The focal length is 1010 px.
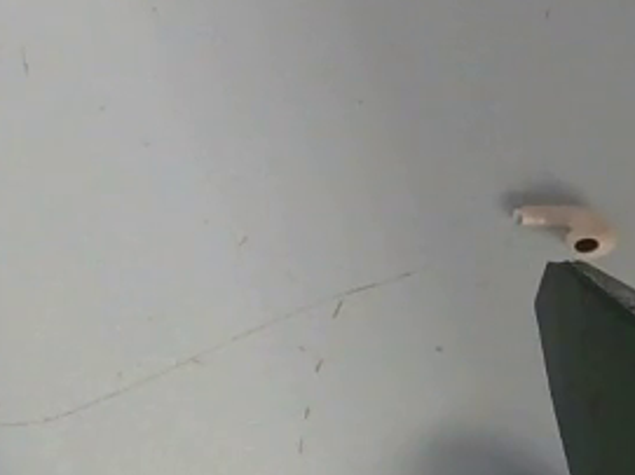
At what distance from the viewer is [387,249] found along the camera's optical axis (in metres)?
0.328

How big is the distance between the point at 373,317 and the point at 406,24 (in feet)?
0.311

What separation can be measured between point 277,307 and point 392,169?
58 millimetres

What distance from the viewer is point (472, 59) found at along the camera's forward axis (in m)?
0.324

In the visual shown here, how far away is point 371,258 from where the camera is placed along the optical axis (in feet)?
1.077

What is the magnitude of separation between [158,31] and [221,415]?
0.125 meters

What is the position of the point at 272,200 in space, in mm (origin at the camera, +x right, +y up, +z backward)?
(-15, 12, -324)

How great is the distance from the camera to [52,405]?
1.070 feet

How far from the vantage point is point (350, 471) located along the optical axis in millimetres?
336

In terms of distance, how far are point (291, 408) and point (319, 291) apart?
0.039 m

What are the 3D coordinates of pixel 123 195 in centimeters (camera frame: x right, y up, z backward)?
(-6.3, 1.4, -32.0)

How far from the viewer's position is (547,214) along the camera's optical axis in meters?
0.328

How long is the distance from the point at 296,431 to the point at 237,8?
0.138m

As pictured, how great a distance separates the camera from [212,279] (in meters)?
0.325

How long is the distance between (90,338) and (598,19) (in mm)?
193

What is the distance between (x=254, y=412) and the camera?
33.1 centimetres

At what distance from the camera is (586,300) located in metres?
0.130

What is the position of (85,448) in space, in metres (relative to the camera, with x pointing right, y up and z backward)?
(-0.076, -0.068, -0.328)
